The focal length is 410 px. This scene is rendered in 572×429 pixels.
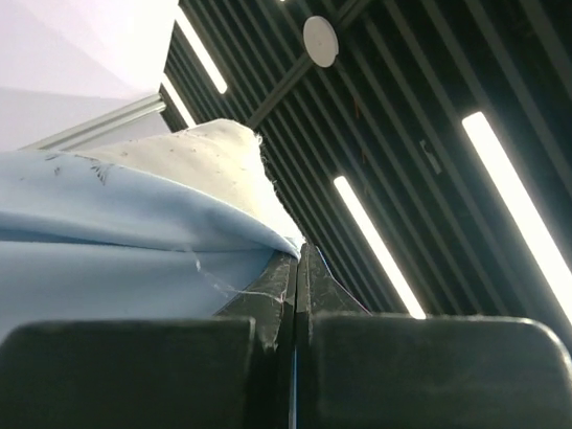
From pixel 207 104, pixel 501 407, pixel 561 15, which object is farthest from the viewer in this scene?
pixel 207 104

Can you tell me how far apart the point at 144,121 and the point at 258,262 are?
87.0 cm

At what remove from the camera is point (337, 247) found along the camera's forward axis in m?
2.894

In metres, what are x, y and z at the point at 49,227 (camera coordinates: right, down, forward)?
(-0.080, 0.004, 0.142)

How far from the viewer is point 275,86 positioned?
8.304ft

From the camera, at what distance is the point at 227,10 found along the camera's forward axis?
2551mm

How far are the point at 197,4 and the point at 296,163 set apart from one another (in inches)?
50.97

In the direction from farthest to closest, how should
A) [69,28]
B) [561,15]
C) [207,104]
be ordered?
1. [207,104]
2. [561,15]
3. [69,28]

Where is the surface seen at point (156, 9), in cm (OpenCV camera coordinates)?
(-19.9, -31.4, 62.3)

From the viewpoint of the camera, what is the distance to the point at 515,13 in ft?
4.313

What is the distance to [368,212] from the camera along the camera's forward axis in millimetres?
2446

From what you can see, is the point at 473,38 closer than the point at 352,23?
Yes

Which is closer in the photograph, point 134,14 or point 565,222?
point 134,14

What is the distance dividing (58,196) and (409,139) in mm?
1874

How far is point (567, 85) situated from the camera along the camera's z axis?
121.3cm

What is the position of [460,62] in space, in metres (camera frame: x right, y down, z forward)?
(0.642, -0.559, 1.460)

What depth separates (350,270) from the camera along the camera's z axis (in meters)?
2.890

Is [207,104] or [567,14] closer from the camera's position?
[567,14]

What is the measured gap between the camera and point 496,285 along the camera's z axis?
190.4cm

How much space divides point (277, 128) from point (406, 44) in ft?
3.951

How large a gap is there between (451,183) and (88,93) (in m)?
1.592

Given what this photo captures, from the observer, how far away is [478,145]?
158.5 cm

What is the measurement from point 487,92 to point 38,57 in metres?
1.410
